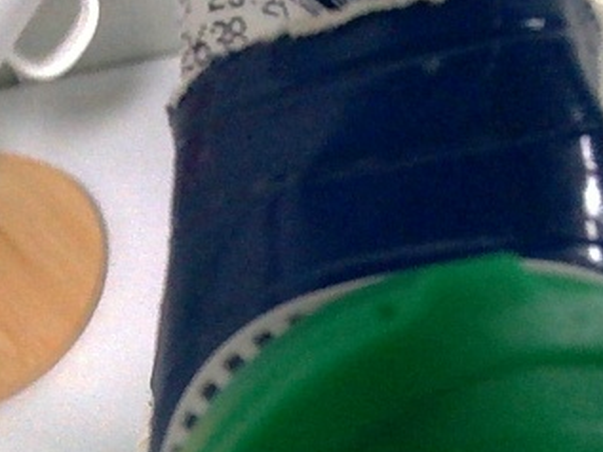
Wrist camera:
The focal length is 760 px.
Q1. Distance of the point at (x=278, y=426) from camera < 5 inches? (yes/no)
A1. Yes.

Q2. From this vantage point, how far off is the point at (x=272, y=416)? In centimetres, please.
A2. 7.5 centimetres, roughly.

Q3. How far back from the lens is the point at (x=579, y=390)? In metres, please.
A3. About 0.080 metres from the camera.

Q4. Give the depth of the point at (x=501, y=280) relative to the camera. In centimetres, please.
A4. It's roughly 7.6 centimetres from the lens.

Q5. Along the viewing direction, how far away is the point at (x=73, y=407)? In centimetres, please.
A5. It's about 28.5 centimetres away.

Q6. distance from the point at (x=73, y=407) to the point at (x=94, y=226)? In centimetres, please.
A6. Close to 7.6 centimetres.

